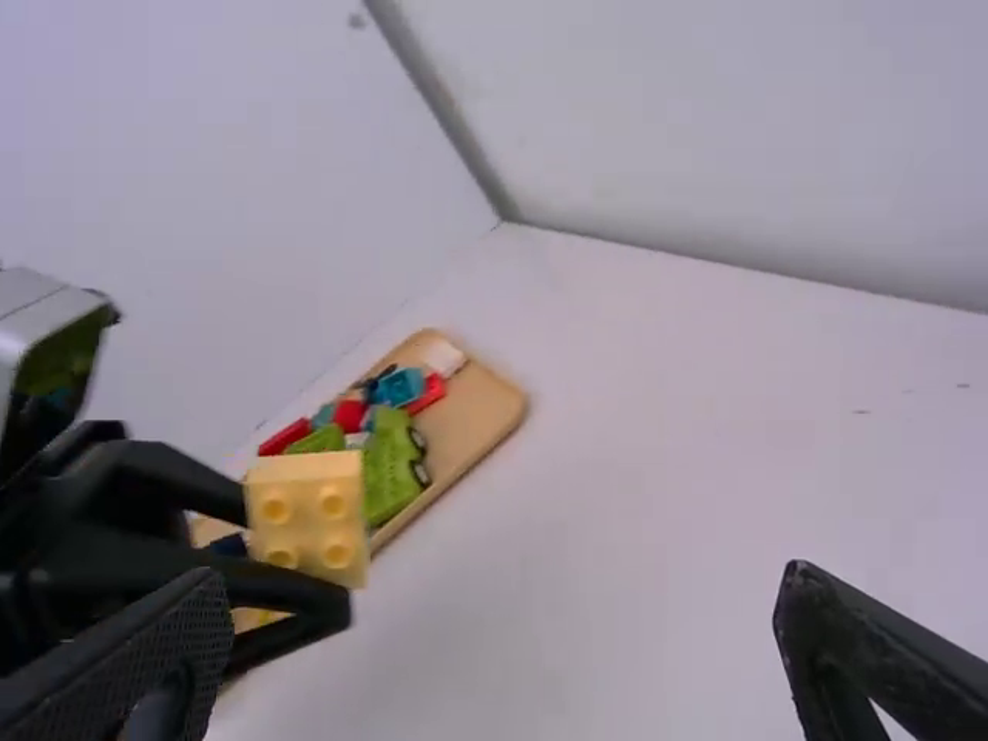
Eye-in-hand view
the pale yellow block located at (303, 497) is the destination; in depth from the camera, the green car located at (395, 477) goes closer
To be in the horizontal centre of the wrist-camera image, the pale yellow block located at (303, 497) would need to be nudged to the right.
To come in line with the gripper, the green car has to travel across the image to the right.
